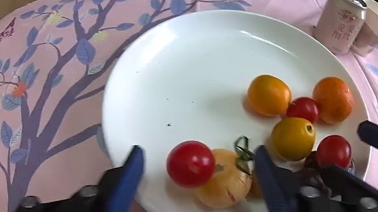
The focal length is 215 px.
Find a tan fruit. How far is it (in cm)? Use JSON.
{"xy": [225, 188], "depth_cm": 12.6}
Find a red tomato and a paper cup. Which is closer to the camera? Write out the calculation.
Red tomato: at (190, 164), depth ≈ 11.7 cm
Paper cup: at (377, 27), depth ≈ 22.7 cm
Comparison: 11.7 < 22.7
Closer to the camera: red tomato
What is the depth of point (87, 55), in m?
0.243
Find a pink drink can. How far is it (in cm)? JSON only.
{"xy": [343, 26], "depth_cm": 23.5}
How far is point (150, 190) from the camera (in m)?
0.134
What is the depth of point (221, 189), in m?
0.126
